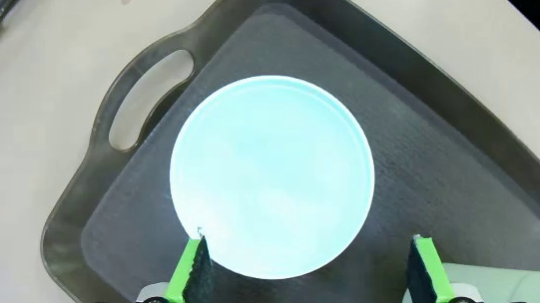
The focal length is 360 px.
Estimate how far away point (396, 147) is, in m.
0.266
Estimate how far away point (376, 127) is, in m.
0.266
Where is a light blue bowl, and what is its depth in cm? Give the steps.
Pixel: (272, 162)
Edges: (200, 105), (344, 248)
Span in pixels = √((344 - 200)² + (248 - 105)²) = 203 px
True span ≈ 11.3 cm
Depth = focal length · true span / span in pixels = 360 · 11.3 / 203 = 20.0 cm
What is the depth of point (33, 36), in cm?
24.3
